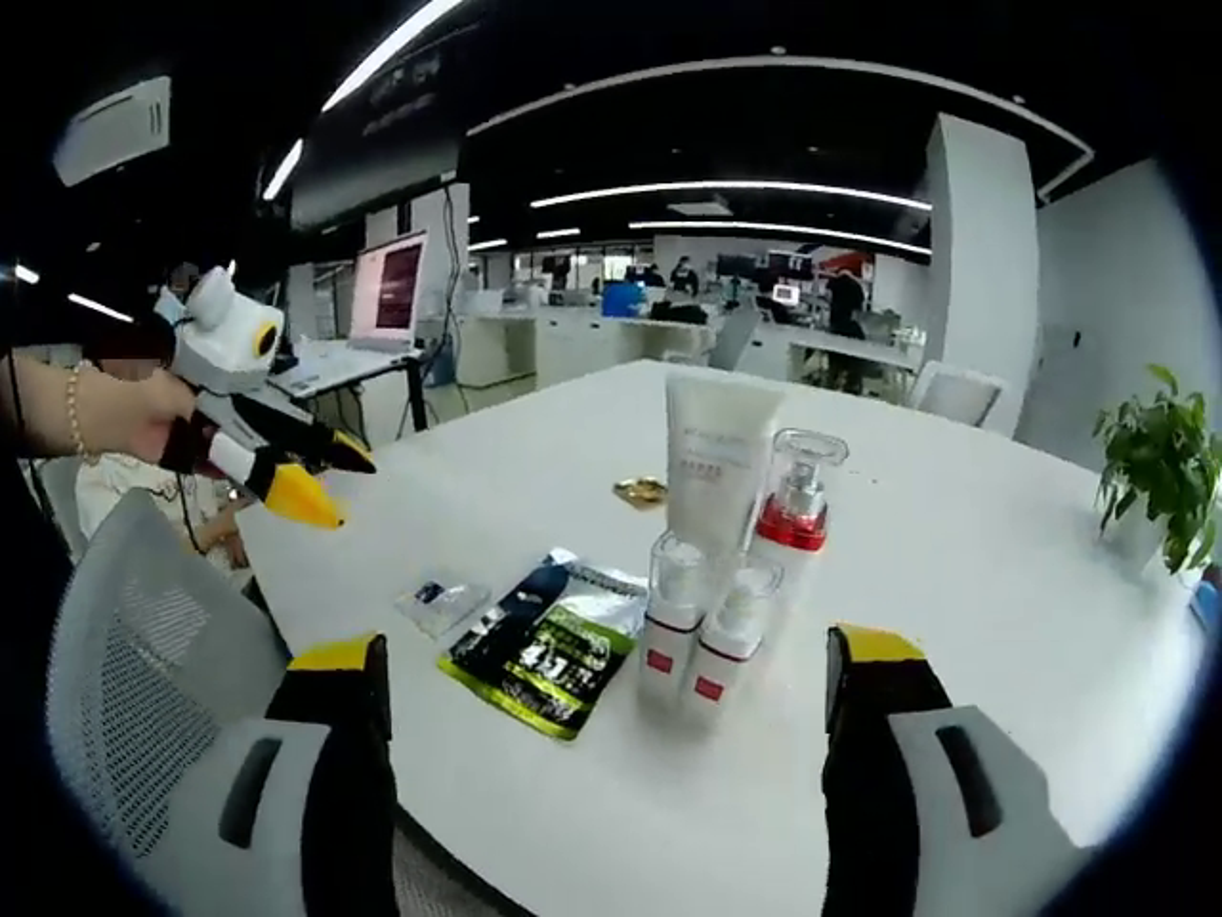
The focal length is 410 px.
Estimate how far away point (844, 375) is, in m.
2.89
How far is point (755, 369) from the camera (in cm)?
220.8
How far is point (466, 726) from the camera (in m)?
0.20
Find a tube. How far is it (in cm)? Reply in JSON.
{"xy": [722, 421], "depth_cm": 19.6}
